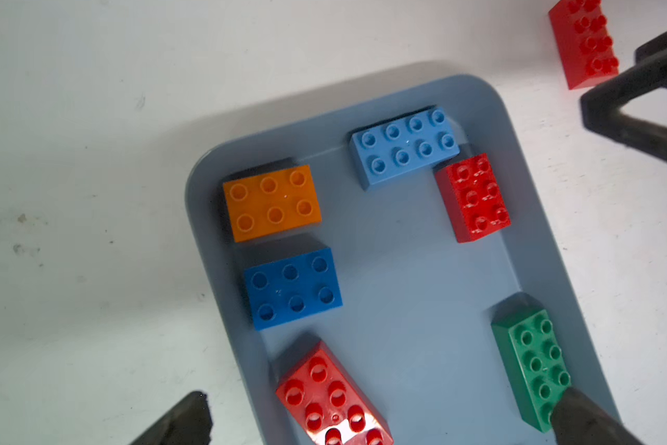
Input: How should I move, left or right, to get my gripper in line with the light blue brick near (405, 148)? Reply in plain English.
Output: The side of the gripper that the light blue brick near (405, 148) is on is the right.
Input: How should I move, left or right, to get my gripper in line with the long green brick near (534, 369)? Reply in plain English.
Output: The side of the gripper that the long green brick near (534, 369) is on is the right.
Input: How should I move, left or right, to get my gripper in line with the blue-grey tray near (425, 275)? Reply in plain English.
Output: The side of the gripper that the blue-grey tray near (425, 275) is on is the right.
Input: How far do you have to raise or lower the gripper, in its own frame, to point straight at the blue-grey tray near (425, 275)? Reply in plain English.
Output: The up/down move of the end effector in its own frame that lines it up with the blue-grey tray near (425, 275) is 5.5 cm down.
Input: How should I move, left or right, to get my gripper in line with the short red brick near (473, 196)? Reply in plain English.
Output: The side of the gripper that the short red brick near (473, 196) is on is the right.
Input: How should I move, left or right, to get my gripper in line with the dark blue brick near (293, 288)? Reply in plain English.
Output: The side of the gripper that the dark blue brick near (293, 288) is on is the left.
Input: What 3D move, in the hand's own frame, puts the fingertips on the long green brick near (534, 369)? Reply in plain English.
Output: In the end effector's own frame, reaching the long green brick near (534, 369) takes a move of 9.3 cm right, 9.5 cm down and 9.1 cm forward.
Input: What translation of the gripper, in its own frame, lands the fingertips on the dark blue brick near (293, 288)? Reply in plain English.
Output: Using the gripper's own axes, the move from the fingertips to the dark blue brick near (293, 288) is 5.1 cm left, 3.6 cm down and 9.2 cm forward.
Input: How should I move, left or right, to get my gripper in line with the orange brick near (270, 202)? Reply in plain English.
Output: The side of the gripper that the orange brick near (270, 202) is on is the left.
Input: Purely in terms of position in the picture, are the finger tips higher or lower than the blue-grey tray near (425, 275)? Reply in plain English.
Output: In the picture, the finger tips appear lower than the blue-grey tray near (425, 275).
